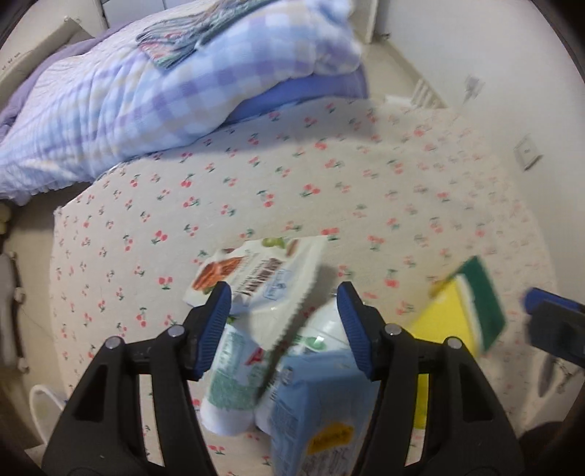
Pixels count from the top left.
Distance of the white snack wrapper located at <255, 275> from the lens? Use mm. About 145 mm.
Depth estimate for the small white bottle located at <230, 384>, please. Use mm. About 114 mm.
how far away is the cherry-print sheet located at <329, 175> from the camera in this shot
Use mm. About 220 mm.
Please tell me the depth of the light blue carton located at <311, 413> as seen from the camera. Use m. About 0.080 m.
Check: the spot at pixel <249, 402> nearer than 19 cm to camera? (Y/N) Y.
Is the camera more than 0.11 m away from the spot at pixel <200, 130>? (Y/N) Y.
